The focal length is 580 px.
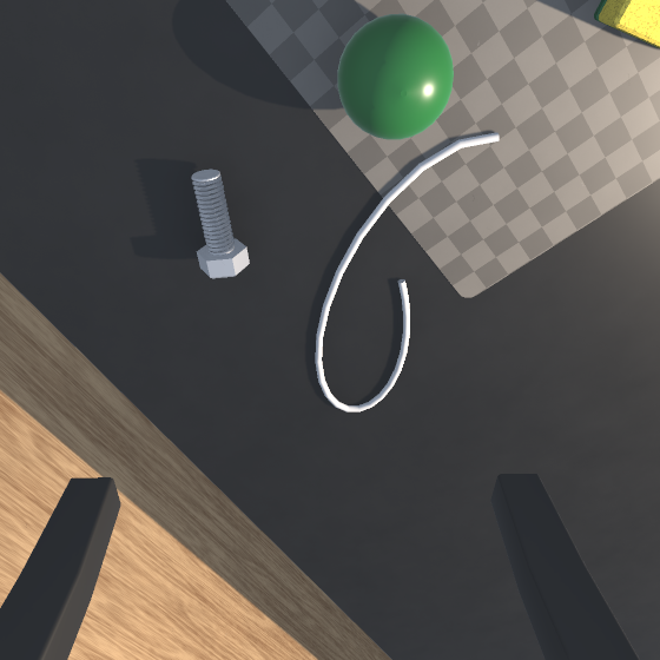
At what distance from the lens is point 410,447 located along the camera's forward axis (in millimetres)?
563

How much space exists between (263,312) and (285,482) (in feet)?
0.673

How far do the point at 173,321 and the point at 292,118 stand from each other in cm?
18.7

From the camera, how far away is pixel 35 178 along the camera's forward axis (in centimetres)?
39.4

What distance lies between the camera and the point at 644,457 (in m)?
0.590

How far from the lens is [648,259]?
0.455 metres

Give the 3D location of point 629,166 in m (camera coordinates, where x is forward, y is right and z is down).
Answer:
(0.409, 0.211, -0.115)

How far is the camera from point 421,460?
1.886 ft

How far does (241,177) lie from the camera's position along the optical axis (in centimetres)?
40.0

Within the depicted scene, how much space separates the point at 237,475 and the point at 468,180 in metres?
0.353

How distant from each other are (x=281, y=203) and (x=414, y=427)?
9.99 inches

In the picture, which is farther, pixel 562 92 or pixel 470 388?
pixel 470 388

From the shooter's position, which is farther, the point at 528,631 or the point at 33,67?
the point at 528,631

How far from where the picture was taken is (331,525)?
0.627m

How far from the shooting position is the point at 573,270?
457 millimetres

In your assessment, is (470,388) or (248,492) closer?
(470,388)

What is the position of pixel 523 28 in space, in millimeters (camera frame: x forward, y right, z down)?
(355, 118, -184)
